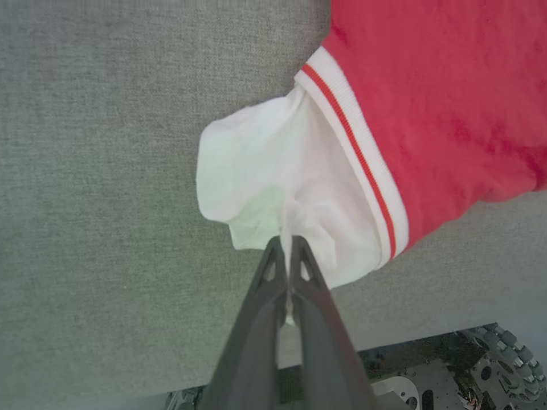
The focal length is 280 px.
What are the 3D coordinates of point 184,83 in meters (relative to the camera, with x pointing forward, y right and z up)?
(0.124, -0.039, 0.054)

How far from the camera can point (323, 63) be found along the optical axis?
0.370 ft

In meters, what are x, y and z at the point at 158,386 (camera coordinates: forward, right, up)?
(0.147, -0.058, -0.093)

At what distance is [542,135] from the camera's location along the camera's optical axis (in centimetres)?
14.2

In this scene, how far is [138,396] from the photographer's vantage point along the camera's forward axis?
147mm

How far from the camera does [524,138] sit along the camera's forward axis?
0.142 metres

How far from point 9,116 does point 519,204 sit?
282 mm

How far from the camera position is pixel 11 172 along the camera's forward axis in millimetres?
120

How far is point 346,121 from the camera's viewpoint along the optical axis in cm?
11.6

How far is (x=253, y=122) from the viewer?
12.0cm

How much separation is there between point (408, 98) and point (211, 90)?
9.2 cm

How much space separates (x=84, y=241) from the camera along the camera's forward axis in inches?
5.04

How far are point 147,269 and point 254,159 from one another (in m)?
0.071

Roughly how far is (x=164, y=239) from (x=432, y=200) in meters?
0.132

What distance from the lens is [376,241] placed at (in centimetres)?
12.9

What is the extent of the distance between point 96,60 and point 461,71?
17.0cm

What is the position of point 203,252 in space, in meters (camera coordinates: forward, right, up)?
(0.135, -0.032, -0.022)

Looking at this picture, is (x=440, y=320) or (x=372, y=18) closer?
(x=372, y=18)

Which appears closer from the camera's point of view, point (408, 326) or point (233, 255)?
point (233, 255)

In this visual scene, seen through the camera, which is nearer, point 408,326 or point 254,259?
point 254,259
